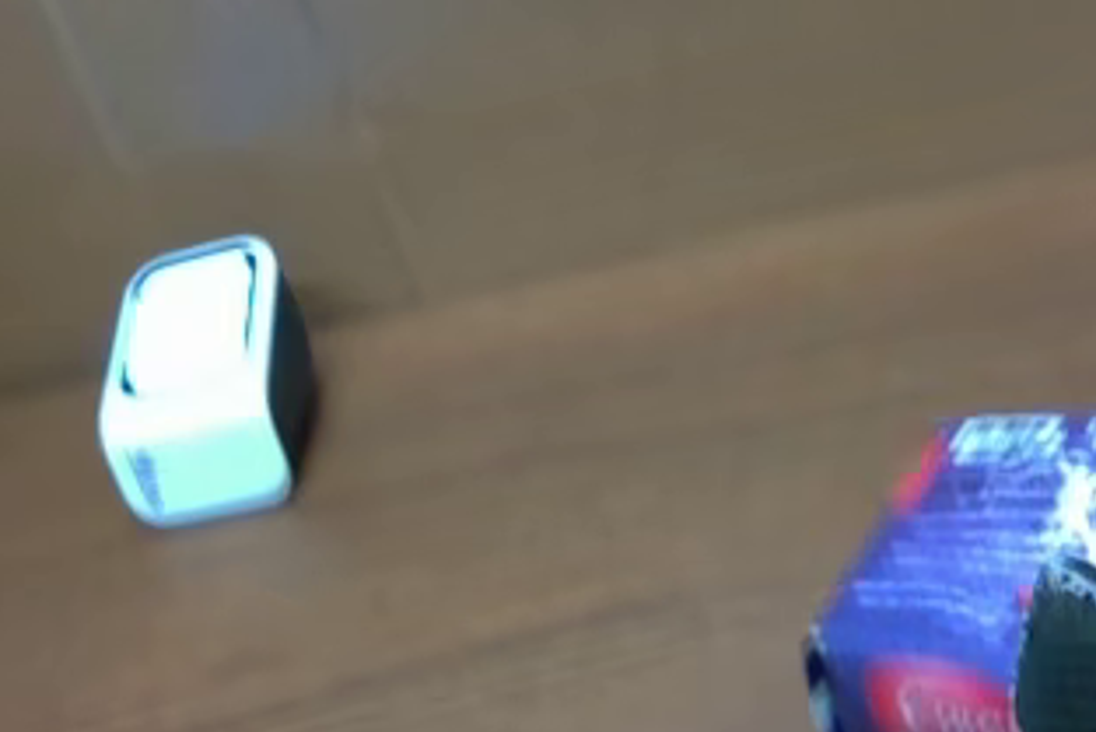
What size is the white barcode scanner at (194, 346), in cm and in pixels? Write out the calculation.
Real span ≈ 14.7 cm
Edge pixels: (176, 252), (228, 513)
Apparent span = sqrt((228 - 176)^2 + (513 - 252)^2) = 266 px
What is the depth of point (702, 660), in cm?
39.9
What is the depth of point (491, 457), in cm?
54.1
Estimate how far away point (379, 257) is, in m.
0.690
